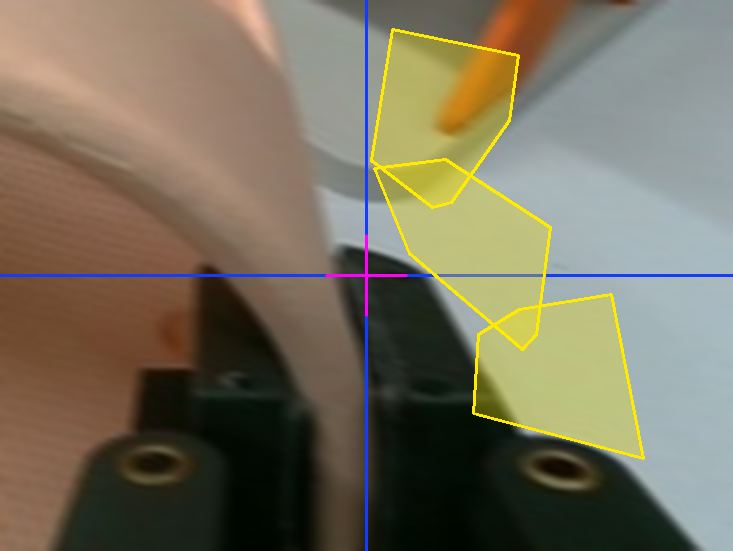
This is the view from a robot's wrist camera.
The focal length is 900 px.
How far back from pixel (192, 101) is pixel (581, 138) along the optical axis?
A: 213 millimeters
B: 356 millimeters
A

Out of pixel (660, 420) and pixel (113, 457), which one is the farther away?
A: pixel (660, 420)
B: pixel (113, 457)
A

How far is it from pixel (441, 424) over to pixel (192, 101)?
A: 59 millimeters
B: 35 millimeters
B

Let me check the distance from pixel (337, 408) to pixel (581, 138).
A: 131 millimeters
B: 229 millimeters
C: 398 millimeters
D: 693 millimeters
B

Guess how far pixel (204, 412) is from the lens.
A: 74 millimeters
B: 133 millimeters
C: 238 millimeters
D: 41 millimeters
A

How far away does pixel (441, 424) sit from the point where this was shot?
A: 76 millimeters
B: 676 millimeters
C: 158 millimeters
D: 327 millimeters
A

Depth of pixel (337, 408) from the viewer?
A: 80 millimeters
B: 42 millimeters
A

